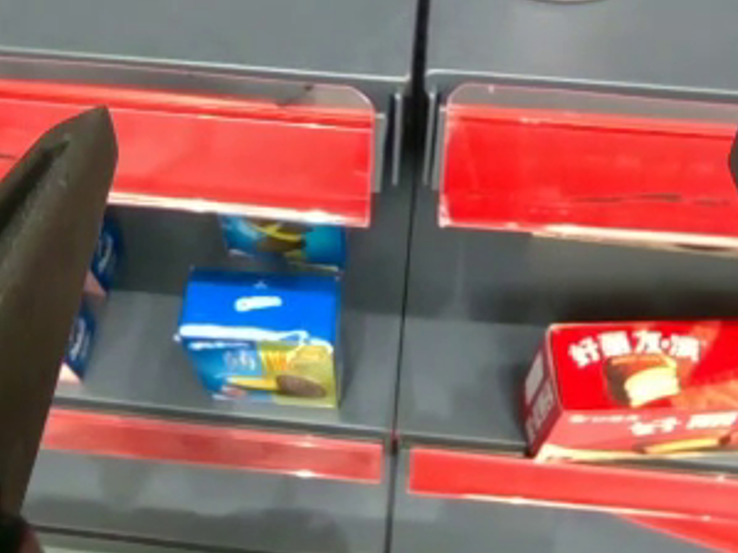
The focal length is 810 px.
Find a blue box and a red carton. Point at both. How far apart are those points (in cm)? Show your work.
Blue box: pixel (257, 324), depth ~ 47.9 cm
Red carton: pixel (640, 388), depth ~ 47.0 cm
Difference across the image ~ 22.8 cm
Depth difference = 47.9 - 47.0 = 0.9 cm
Total distance = sqrt(difference across the image**2 + depth difference**2) = sqrt(22.8**2 + 0.9**2) = 22.8 cm
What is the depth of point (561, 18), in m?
0.242
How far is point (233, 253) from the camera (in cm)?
60.7
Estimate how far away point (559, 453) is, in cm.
52.8
